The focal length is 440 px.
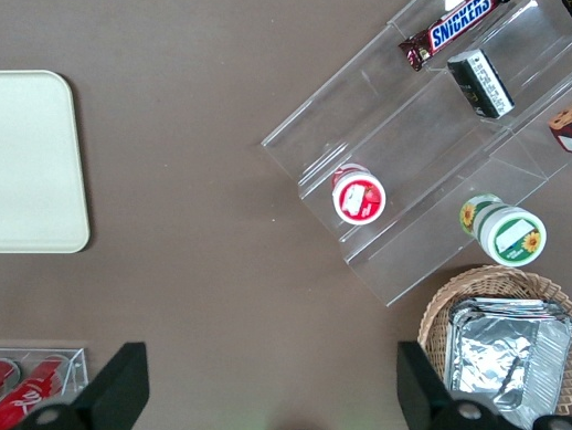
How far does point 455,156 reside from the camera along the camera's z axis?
581mm

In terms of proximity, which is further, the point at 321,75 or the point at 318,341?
the point at 318,341

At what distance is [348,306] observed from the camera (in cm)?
65.3

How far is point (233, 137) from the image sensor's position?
58.8 cm

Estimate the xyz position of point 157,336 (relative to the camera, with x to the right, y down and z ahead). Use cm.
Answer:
(-19.5, 18.5, 68.8)

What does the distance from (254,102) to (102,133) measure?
21.1 cm

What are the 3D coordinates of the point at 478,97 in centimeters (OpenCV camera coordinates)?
(19.2, -11.7, 42.6)

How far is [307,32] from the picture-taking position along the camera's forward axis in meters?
0.543

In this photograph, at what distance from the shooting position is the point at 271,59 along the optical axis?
1.820 ft

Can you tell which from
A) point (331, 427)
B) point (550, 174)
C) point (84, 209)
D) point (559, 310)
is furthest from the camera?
point (331, 427)

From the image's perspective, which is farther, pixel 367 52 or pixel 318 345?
pixel 318 345

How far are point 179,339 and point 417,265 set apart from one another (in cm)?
37.4

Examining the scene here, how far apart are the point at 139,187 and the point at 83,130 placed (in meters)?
0.103

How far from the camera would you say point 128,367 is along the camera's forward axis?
12.8 centimetres

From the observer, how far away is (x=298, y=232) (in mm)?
623

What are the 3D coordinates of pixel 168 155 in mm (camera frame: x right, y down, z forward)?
(-160, -82, 600)

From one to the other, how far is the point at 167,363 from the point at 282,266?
0.242m

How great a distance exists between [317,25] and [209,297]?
0.410 m

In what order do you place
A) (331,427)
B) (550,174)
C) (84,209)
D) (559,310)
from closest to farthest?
(550,174)
(559,310)
(84,209)
(331,427)

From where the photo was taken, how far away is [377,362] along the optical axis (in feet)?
2.219

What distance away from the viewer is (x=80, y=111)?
0.590 metres

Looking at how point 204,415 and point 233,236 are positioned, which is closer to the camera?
point 233,236
